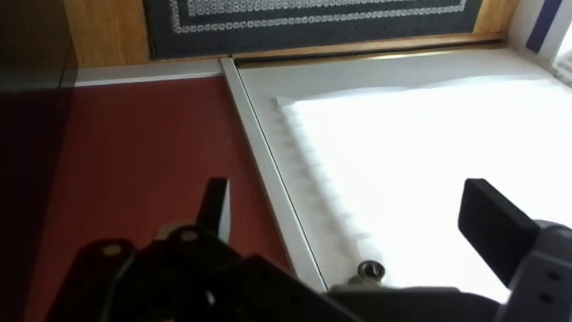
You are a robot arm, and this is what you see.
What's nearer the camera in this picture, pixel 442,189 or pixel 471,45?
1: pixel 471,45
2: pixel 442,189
2
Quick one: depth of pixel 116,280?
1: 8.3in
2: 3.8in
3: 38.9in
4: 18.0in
2
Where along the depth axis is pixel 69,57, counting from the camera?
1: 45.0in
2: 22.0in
1
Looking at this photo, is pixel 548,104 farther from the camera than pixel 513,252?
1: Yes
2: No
1
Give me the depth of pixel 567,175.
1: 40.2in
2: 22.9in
1
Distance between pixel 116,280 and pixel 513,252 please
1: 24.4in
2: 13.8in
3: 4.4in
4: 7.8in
3
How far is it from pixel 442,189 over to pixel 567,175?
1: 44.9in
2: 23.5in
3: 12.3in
3
